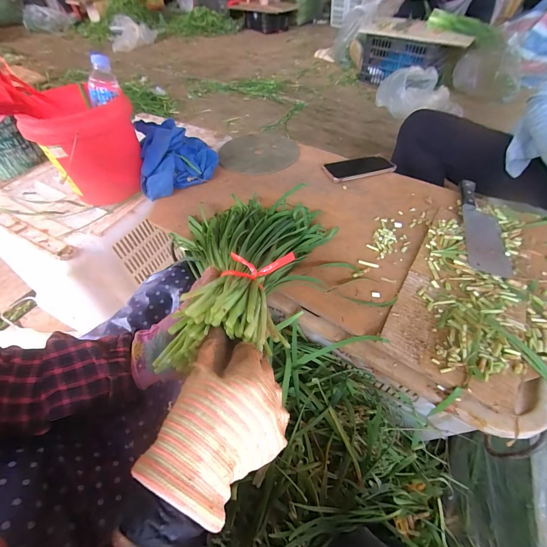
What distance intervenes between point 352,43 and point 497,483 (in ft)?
9.26

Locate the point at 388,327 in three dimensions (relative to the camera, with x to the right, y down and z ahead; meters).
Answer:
(0.168, 0.078, 0.417)

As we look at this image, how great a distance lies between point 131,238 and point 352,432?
579 mm

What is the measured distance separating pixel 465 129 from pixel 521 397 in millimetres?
636

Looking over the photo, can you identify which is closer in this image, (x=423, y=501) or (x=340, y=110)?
(x=423, y=501)

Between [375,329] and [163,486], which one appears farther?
[375,329]

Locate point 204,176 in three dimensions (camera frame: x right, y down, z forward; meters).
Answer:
(-0.166, -0.231, 0.685)

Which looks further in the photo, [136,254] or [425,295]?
[136,254]

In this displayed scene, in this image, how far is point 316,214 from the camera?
58.4 cm

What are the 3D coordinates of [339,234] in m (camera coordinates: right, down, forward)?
(0.126, -0.074, 0.548)

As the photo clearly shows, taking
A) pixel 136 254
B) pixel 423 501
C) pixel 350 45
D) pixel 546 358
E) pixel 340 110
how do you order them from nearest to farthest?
pixel 546 358 < pixel 423 501 < pixel 136 254 < pixel 340 110 < pixel 350 45

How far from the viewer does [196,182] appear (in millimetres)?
676

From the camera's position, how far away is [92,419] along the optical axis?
1.024 feet

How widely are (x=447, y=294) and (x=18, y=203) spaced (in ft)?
3.04

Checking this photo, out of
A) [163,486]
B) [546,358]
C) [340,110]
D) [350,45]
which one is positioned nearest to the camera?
[163,486]

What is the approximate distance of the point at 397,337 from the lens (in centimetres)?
40.6

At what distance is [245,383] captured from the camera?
21.1cm

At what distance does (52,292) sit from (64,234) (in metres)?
0.42

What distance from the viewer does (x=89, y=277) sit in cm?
59.7

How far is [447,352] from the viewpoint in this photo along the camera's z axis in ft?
1.28

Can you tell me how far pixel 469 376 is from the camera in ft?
1.21

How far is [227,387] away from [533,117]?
90.6 cm

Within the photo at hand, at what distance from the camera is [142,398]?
0.35m
